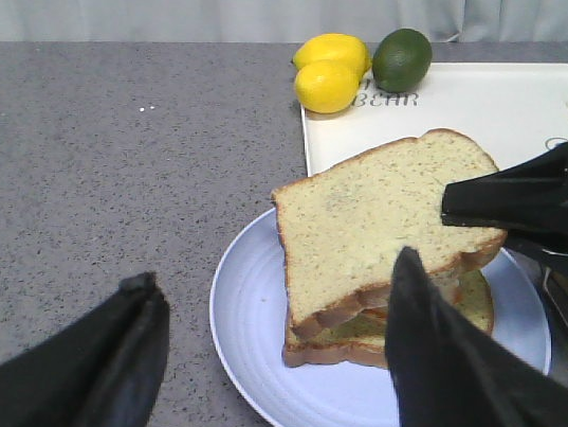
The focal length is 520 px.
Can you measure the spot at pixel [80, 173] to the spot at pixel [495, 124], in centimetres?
43.9 centimetres.
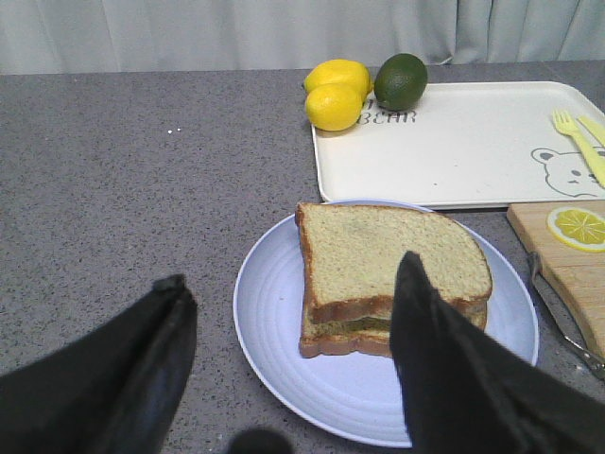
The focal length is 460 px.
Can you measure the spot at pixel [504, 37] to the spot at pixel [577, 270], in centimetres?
47.7 centimetres.
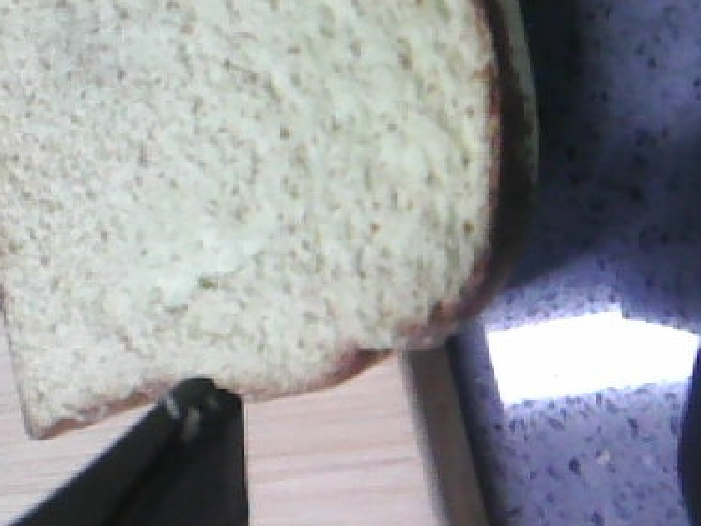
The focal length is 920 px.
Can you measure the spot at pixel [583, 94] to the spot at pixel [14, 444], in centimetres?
18.6 centimetres.
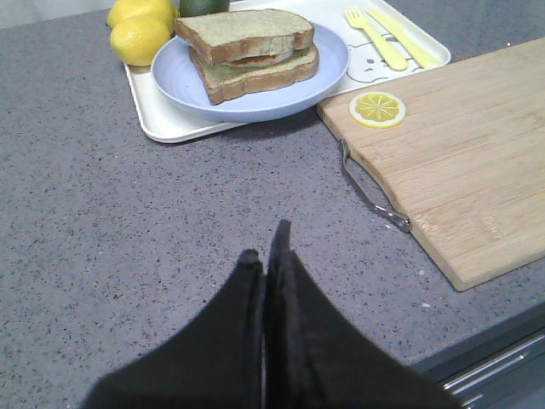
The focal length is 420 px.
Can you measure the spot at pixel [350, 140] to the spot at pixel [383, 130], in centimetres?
3.7 centimetres.
